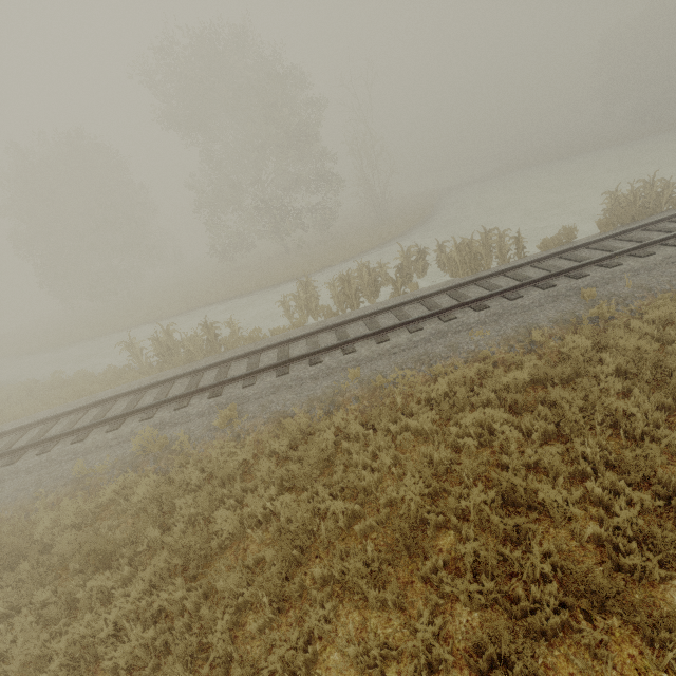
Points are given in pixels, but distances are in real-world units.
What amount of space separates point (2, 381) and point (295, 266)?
20.0 m

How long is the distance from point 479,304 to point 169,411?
366 inches

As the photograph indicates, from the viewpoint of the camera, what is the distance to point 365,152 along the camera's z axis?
29.1 metres

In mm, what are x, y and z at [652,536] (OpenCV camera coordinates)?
(3744, 2360, 4027)

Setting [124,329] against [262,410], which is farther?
[124,329]

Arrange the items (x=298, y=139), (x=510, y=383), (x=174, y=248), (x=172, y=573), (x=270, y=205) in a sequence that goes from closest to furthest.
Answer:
1. (x=172, y=573)
2. (x=510, y=383)
3. (x=298, y=139)
4. (x=270, y=205)
5. (x=174, y=248)

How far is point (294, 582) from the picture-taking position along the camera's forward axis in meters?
4.80

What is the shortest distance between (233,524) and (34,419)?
37.2 ft

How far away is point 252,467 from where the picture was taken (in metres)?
7.43

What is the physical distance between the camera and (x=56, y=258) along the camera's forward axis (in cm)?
2850

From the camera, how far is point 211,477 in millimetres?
7547

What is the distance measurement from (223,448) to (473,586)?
5.92 meters

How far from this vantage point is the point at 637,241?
10656 millimetres

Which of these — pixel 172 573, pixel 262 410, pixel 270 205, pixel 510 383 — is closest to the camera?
pixel 172 573

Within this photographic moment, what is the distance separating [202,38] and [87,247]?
1843 centimetres

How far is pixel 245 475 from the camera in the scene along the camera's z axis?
24.0 ft

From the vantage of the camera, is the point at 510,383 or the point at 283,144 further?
the point at 283,144

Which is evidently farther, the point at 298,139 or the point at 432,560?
the point at 298,139

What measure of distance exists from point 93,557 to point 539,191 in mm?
34446

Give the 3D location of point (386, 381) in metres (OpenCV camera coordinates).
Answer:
(1.15, 1.05, 8.12)

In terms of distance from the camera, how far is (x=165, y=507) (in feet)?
21.4

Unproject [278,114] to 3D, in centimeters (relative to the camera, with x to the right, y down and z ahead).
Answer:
(-420, -1574, 2381)

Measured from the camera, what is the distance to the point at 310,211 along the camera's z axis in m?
28.9
